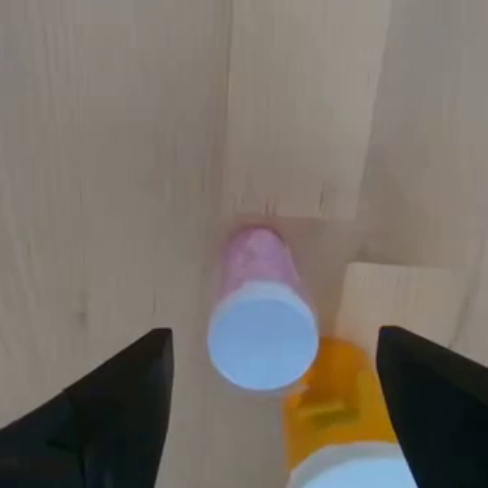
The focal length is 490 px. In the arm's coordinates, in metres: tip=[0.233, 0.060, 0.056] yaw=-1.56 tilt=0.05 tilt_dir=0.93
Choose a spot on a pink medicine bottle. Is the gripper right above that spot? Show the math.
Pink medicine bottle: pixel (257, 307)
Where the gripper would land: (281, 342)
Offset right in the image ≈ -0.006 m
Offset up in the image ≈ 0.008 m
Image right, in the arm's axes = (cos(yaw), sin(yaw)) = (cos(-1.56), sin(-1.56)) = (0.011, -1.000)
Image up, in the arm's axes = (-sin(yaw), cos(yaw)) = (1.000, 0.011)
Move = offset right × image right + offset up × image up = -0.006 × (0.011, -1.000) + 0.008 × (1.000, 0.011) = (0.008, 0.006) m
Target = tip + move = (0.233, 0.060) + (0.008, 0.006) = (0.241, 0.066) m
Distance to move = √(0.008² + 0.006²) = 0.010 m
Lined up (within 0.02 m)? 0.010 < 0.02, so yes
